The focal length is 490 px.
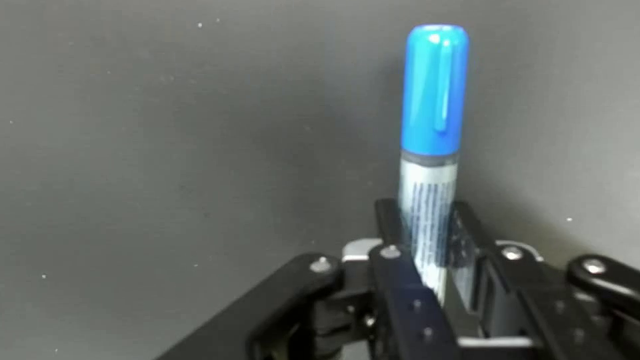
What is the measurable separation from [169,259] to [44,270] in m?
0.06

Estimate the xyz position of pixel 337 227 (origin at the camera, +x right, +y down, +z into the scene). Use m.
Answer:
(0.008, 0.022, 0.228)

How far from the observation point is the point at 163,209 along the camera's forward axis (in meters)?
0.23

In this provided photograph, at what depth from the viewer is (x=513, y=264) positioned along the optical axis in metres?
0.12

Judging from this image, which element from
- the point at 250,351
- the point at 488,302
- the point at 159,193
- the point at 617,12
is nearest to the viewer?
the point at 250,351

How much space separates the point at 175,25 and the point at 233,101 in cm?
3.8

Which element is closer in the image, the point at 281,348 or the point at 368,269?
the point at 281,348

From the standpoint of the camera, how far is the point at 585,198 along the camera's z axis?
217mm

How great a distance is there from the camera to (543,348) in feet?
0.29

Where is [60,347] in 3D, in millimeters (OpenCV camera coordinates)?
(-134, 87, 259)

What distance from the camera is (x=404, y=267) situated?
4.76 inches

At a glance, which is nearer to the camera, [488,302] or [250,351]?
[250,351]

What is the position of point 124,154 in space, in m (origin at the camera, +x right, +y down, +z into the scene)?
(-0.087, -0.011, 0.221)

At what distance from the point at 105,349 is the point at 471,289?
0.20 meters

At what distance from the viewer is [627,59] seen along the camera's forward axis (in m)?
0.20

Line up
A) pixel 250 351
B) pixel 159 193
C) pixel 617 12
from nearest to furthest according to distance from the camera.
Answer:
pixel 250 351
pixel 617 12
pixel 159 193

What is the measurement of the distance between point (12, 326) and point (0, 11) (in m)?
0.15

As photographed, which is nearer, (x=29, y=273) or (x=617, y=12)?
(x=617, y=12)

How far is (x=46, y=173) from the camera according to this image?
0.23 metres

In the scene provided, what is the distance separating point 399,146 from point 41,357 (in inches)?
8.46

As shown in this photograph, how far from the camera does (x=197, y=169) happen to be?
0.22 meters

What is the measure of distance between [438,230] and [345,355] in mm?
120

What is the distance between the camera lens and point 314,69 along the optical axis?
0.20 metres
